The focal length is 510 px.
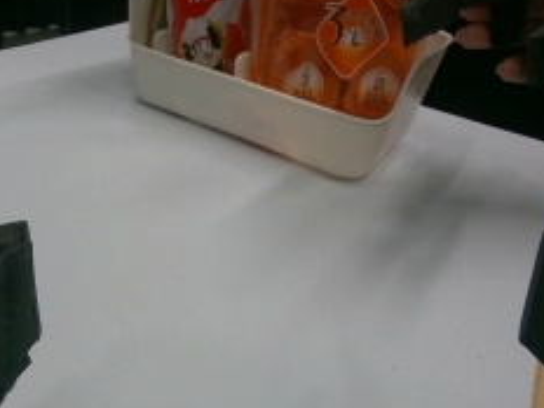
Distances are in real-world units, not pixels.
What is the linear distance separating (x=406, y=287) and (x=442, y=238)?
0.07 meters

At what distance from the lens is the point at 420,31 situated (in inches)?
11.74

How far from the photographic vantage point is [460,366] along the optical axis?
24.4cm

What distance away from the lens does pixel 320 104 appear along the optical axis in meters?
0.37

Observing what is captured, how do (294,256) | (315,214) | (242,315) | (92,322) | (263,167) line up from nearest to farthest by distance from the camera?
1. (92,322)
2. (242,315)
3. (294,256)
4. (315,214)
5. (263,167)

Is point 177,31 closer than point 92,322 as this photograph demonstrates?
No

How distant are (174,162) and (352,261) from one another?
0.14m

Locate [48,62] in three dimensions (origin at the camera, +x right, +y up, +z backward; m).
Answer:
(-0.216, 0.136, -0.480)

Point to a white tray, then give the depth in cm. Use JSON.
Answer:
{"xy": [287, 123], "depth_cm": 37.0}

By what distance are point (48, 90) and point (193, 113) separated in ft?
0.43

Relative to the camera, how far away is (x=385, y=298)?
275 mm

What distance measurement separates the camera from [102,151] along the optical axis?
35.4 centimetres

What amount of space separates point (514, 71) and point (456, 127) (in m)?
0.18

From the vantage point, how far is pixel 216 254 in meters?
0.28

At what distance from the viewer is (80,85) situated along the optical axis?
445 mm

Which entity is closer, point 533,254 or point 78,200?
point 78,200

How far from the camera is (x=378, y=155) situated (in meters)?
0.37

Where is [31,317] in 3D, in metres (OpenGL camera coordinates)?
(-0.042, -0.020, -0.084)
